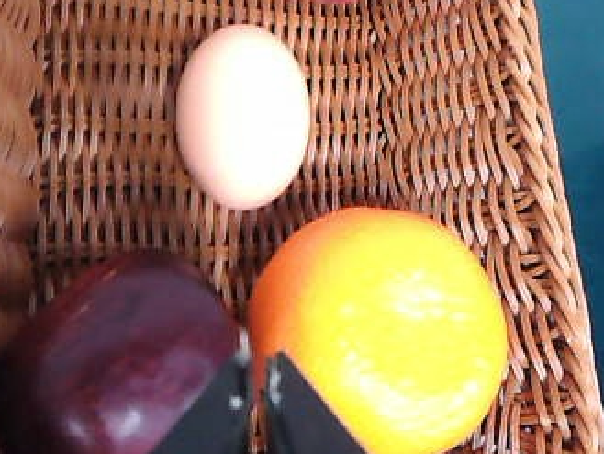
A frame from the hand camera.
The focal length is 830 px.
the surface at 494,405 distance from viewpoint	11.0 inches.
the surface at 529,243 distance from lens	11.0 inches.
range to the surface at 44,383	8.2 inches.
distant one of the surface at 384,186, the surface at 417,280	The surface at 384,186.
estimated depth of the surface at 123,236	10.7 inches.
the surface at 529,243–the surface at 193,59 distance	4.9 inches.
